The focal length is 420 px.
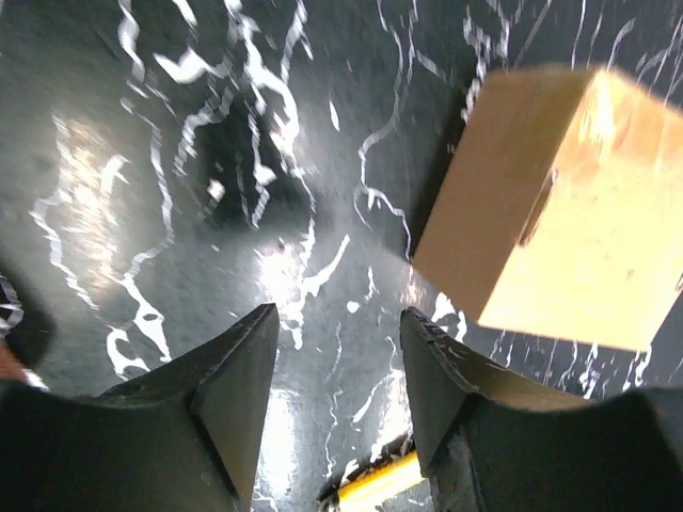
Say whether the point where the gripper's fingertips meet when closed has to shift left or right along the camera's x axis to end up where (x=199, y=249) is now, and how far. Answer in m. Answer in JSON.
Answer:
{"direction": "left", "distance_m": 0.061}

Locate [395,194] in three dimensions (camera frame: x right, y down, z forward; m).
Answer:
(0.025, -0.032, 0.202)

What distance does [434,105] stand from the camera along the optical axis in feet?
0.63

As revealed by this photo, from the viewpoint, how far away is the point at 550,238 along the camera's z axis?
0.532 feet

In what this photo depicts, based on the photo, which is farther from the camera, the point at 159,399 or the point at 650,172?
the point at 650,172

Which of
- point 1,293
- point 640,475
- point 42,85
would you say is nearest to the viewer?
point 640,475

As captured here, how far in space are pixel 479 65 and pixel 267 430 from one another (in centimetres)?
21.7

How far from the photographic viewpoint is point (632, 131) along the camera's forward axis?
155mm

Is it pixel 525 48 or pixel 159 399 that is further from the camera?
pixel 525 48

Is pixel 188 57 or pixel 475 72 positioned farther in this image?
pixel 475 72

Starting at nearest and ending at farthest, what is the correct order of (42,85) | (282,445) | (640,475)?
(640,475), (42,85), (282,445)

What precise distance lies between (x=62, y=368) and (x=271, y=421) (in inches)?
4.19

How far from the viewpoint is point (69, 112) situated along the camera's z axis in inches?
5.89

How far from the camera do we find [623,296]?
18.9cm

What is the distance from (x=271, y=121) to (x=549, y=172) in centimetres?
11.0

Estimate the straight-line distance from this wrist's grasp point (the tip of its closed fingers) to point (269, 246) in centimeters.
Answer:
5.9

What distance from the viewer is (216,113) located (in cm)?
16.5

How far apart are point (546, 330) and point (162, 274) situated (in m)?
0.17

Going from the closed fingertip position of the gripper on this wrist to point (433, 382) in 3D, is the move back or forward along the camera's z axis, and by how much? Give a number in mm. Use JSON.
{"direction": "back", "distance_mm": 54}

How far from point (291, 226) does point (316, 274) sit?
0.03 m

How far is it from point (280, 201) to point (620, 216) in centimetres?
14.3

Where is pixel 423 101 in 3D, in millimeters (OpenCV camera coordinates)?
(36, -72, 189)

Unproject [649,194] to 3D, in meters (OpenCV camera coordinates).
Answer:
(0.126, -0.027, 0.169)

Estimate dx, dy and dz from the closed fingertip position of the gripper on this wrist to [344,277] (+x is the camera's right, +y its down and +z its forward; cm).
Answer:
(0.2, -1.0, 6.1)

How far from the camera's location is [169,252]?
0.18 meters

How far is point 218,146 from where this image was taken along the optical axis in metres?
0.17

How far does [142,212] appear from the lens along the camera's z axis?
0.17 meters
